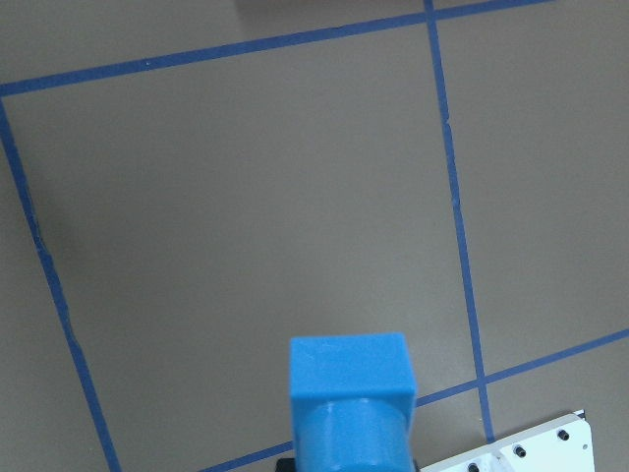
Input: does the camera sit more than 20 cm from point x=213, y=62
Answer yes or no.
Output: yes
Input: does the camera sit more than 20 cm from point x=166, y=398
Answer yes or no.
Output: yes
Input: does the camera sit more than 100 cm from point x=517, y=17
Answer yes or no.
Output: no
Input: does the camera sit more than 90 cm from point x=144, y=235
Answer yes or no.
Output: no
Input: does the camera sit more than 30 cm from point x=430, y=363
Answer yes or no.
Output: yes
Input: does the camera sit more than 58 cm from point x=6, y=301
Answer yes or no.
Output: no
